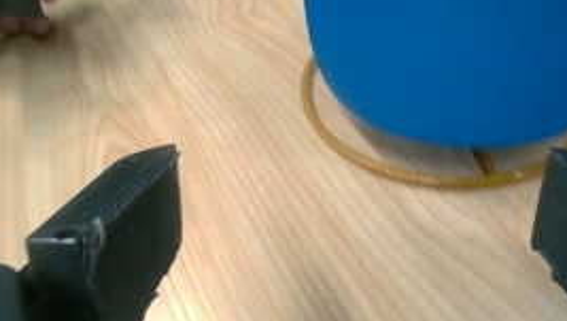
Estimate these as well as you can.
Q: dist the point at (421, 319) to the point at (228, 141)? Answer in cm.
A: About 13.2 centimetres
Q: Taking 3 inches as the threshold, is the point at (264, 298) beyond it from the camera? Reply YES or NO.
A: YES
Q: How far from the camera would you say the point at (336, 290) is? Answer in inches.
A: About 7.0 inches
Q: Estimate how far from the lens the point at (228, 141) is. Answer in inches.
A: About 9.7 inches
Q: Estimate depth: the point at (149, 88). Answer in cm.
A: About 29.1 centimetres
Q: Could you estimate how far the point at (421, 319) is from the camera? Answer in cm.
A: About 16.5 centimetres
